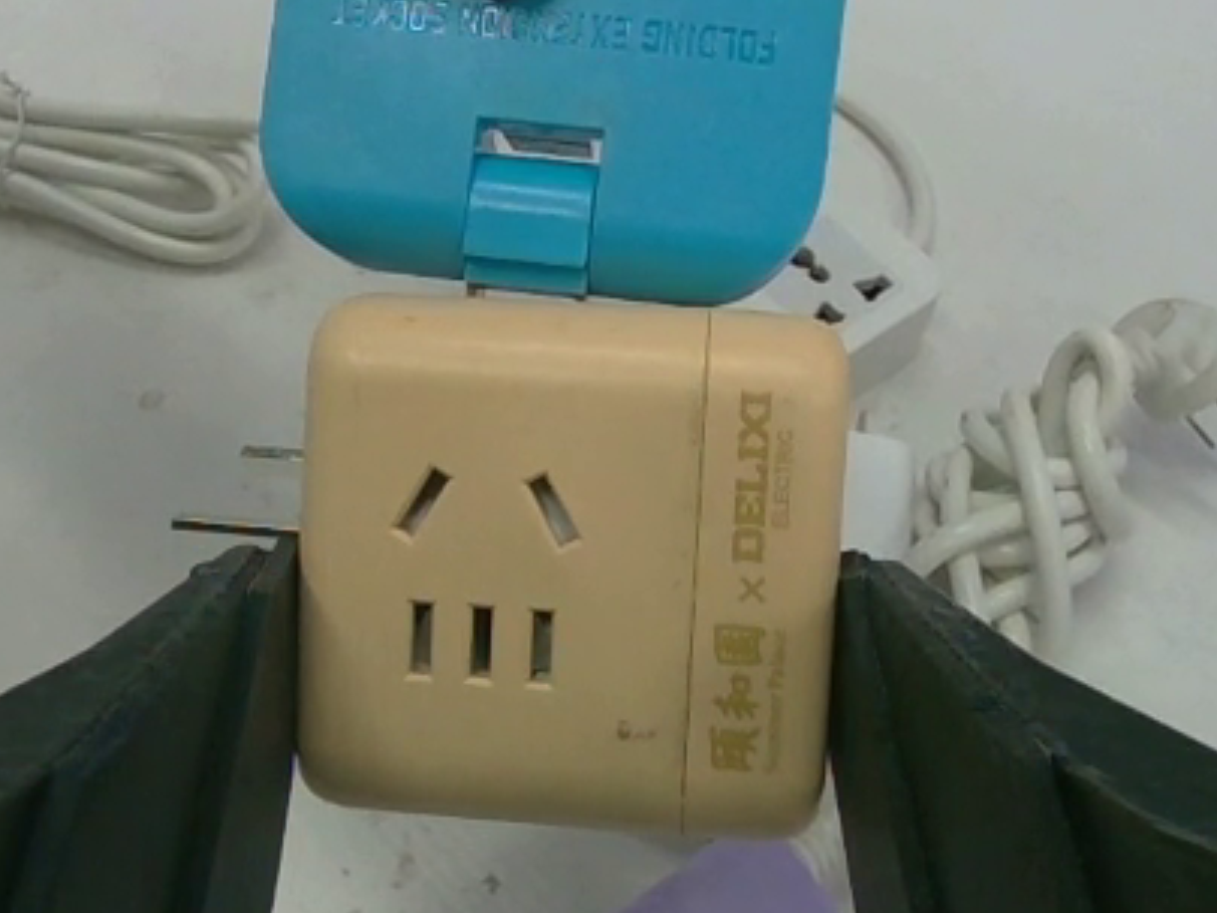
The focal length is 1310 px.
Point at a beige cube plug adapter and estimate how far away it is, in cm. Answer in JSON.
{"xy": [573, 456], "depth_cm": 13.3}
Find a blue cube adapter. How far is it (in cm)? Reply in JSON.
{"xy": [555, 140], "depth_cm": 14.9}
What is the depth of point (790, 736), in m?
0.133
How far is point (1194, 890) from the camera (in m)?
0.060
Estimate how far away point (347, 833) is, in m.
0.309
